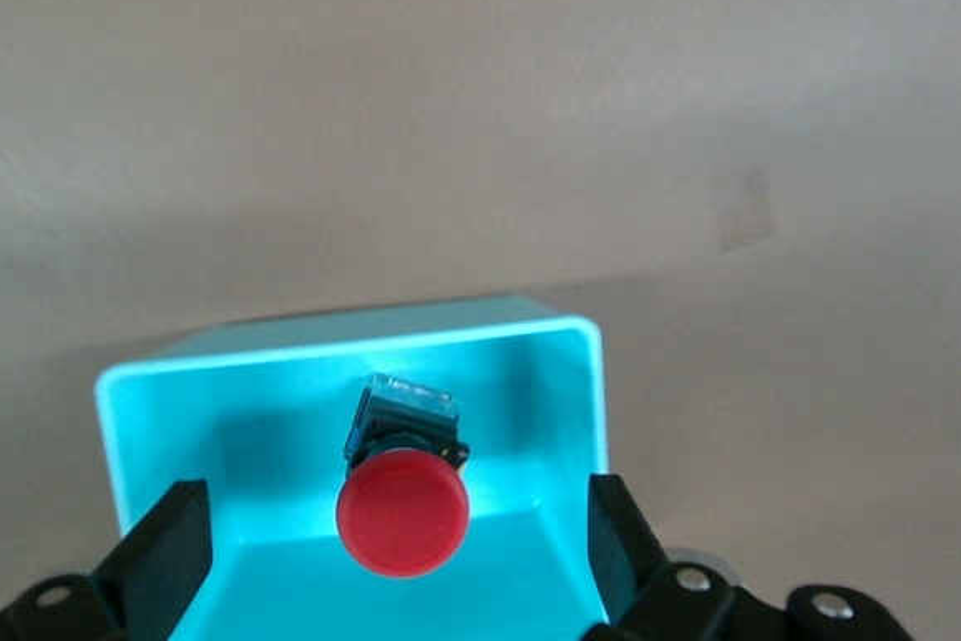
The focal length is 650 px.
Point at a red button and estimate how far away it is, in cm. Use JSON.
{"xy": [402, 512], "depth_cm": 17.8}
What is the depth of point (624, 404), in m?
0.27
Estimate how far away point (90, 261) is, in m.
0.24
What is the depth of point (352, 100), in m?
0.24
